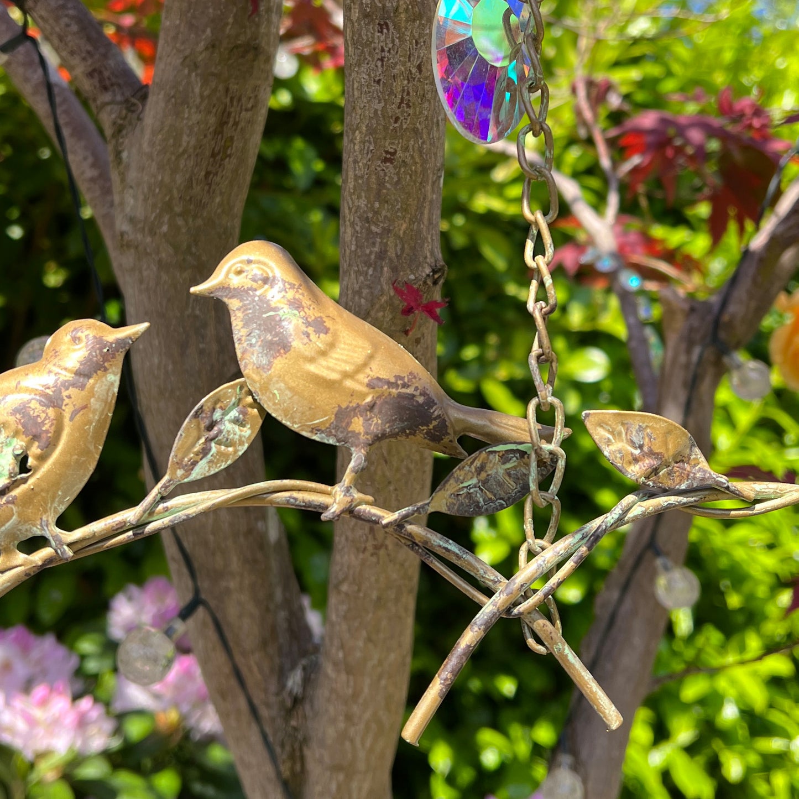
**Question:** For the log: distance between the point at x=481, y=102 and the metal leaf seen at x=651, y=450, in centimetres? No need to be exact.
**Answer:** 12

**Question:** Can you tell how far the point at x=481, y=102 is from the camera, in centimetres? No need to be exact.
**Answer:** 37

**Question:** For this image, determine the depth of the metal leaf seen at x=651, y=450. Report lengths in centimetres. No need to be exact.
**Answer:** 36

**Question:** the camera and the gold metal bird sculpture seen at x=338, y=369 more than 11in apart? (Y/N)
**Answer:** Y

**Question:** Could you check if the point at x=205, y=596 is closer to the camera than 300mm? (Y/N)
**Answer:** N

